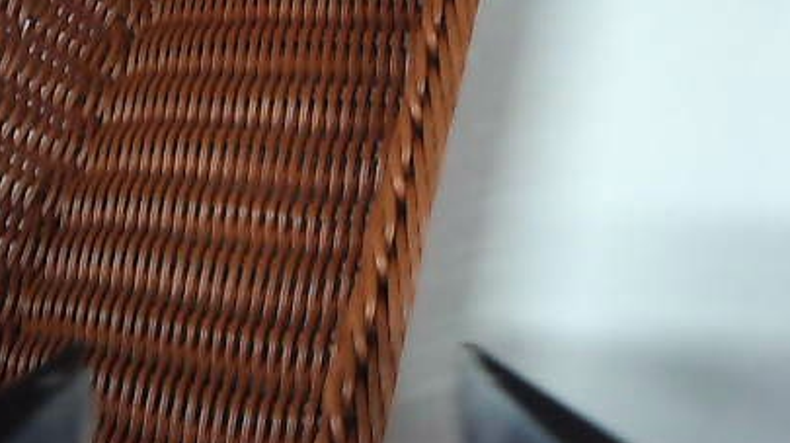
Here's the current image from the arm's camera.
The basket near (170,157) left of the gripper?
yes
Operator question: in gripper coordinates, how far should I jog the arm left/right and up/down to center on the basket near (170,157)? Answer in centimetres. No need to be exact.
The gripper should go 4 centimetres to the left and 4 centimetres down.
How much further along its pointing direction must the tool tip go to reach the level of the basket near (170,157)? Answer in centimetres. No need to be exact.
That'd be 22 centimetres.
